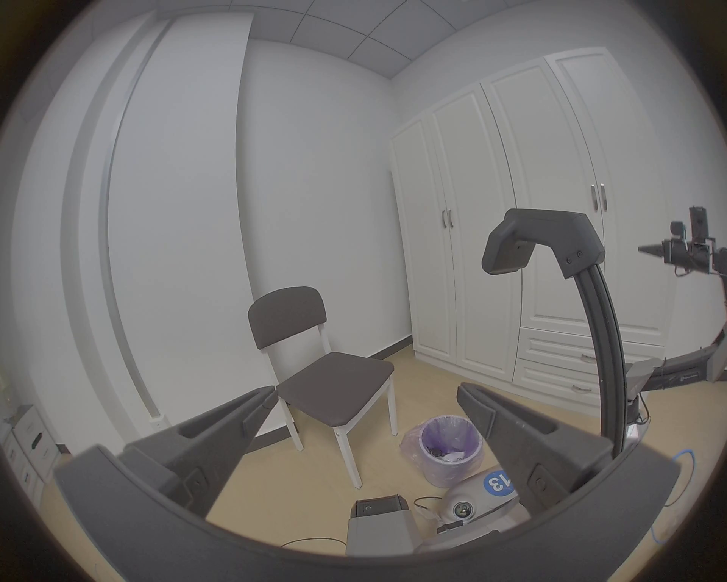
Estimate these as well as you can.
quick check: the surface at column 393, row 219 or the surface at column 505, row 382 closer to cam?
The surface at column 505, row 382.

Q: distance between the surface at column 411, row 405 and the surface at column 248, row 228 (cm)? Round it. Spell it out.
One hundred forty centimetres.

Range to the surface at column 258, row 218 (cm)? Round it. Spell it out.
One hundred one centimetres.

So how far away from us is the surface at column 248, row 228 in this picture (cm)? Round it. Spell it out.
Ninety-nine centimetres.

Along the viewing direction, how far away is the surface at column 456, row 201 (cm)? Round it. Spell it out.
Ninety-eight centimetres.

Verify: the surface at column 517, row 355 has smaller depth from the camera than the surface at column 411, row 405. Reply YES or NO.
YES.

